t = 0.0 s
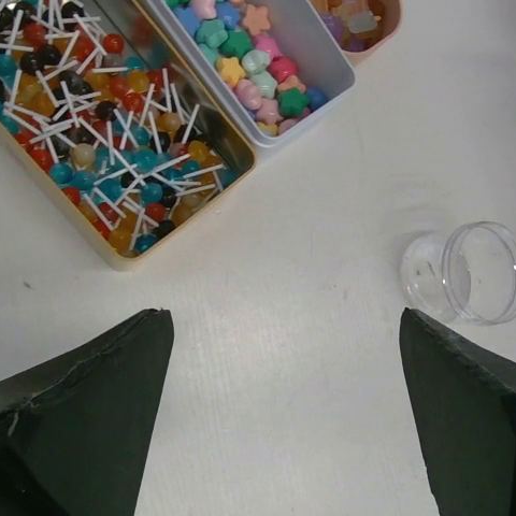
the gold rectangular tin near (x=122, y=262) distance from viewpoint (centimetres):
28.8
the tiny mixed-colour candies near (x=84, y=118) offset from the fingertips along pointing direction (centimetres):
18.2
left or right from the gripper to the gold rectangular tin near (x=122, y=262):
left
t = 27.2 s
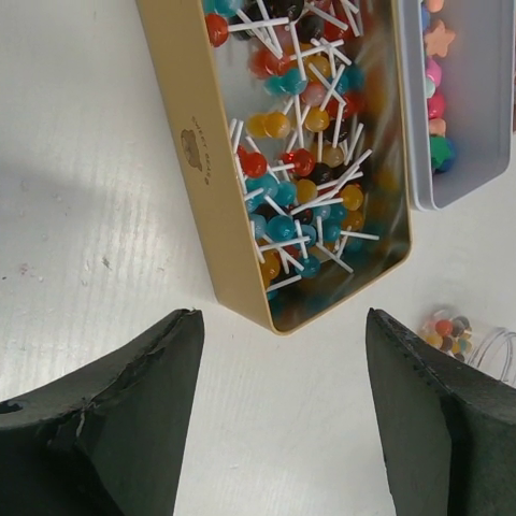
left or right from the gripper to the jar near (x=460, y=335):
right
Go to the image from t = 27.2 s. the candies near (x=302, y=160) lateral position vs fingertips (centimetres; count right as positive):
0.9
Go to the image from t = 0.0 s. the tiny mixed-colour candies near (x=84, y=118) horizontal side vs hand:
left
